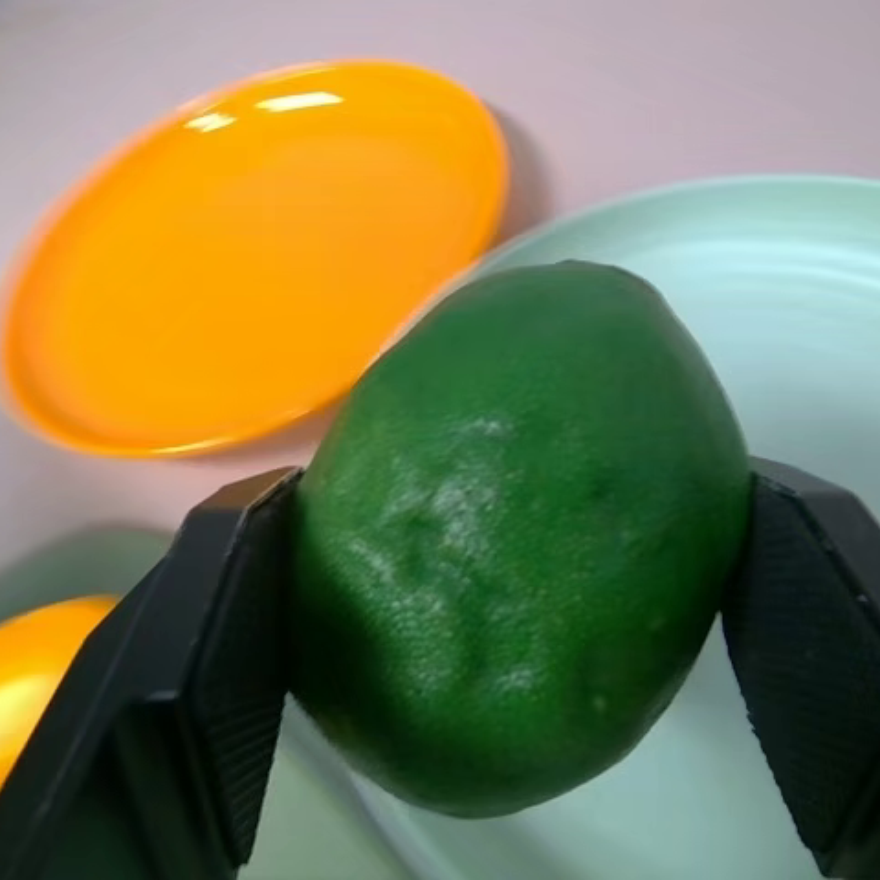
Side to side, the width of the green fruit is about 5 cm.
